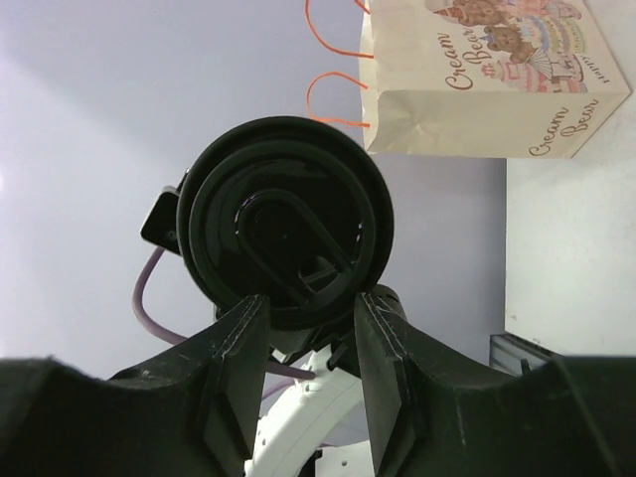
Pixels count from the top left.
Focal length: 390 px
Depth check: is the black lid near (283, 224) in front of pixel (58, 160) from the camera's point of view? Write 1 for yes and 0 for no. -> 1
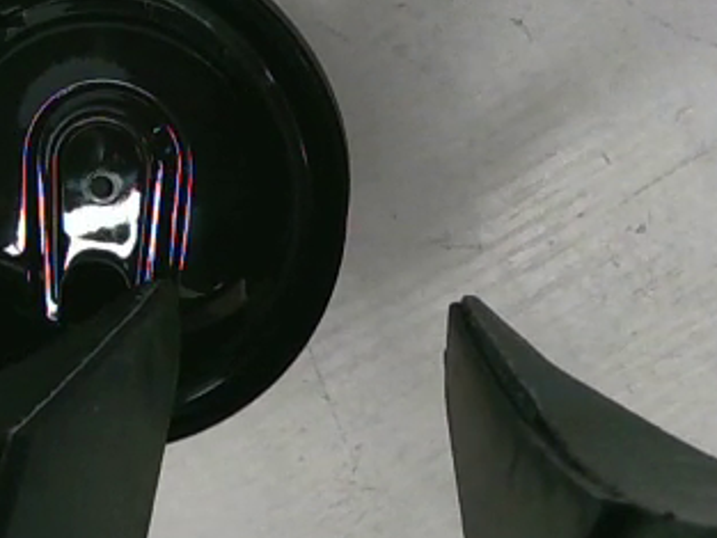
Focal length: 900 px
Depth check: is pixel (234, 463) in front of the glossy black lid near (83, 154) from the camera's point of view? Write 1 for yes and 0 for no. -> 0
